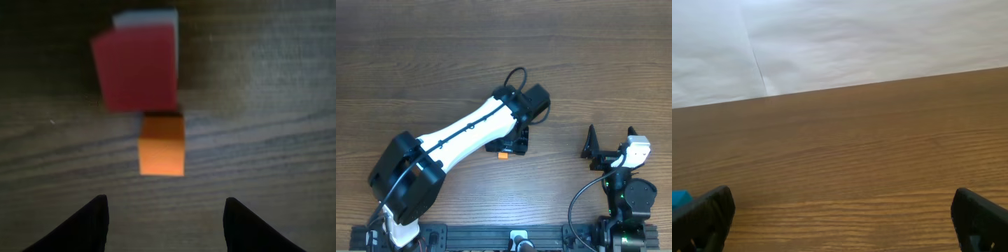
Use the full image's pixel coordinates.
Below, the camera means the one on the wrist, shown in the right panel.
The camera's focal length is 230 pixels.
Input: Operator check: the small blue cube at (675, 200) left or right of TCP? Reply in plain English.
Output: Left, as far as I can tell.
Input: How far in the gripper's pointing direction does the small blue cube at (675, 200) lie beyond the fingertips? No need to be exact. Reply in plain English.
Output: 6 inches along the approach axis.
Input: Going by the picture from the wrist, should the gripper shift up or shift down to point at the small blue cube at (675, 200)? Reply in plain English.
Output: Head down to aim at the small blue cube at (675, 200).
